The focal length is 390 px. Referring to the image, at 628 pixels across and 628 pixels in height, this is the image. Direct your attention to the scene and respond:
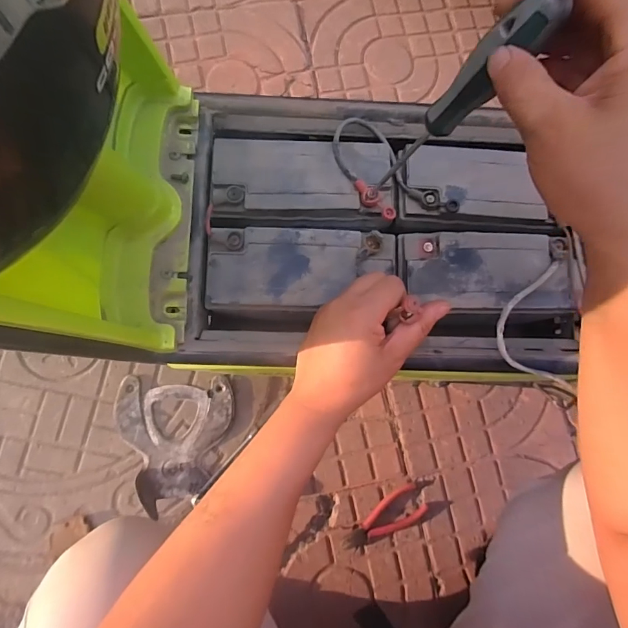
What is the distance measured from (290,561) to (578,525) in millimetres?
431

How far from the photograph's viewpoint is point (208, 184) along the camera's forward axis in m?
0.380

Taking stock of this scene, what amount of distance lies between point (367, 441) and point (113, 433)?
0.407 m

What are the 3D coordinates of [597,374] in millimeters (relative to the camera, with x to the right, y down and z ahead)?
(172, 37, 237)

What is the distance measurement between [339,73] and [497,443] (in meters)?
0.724

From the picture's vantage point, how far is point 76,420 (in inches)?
24.59

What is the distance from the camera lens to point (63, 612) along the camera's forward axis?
27.0cm

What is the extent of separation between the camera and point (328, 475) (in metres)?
0.639

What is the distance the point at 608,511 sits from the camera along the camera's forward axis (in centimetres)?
26.1

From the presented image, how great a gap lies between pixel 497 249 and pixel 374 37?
2.020 ft

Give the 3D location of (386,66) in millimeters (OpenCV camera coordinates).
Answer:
(137, -468, 747)

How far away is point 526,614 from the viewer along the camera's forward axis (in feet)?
1.079

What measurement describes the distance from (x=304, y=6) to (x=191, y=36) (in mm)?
220

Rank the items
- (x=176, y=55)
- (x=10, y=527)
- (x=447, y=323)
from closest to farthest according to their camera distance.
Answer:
1. (x=447, y=323)
2. (x=10, y=527)
3. (x=176, y=55)

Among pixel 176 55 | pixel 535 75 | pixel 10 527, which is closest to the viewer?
pixel 535 75

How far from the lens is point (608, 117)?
6.59 inches

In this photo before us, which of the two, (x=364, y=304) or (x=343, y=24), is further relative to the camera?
(x=343, y=24)

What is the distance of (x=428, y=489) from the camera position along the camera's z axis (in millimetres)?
637

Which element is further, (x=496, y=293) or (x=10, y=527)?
(x=10, y=527)

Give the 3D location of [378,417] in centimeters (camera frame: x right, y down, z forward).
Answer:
(10.9, 17.4, 65.7)

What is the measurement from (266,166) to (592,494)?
1.221ft

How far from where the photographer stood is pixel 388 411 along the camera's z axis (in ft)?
2.155

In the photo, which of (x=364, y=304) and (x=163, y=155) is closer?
(x=364, y=304)
